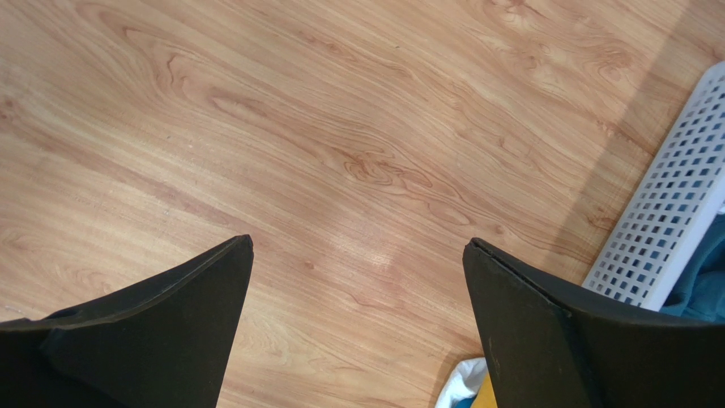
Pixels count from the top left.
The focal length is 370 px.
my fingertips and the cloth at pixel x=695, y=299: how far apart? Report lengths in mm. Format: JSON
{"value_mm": 303}
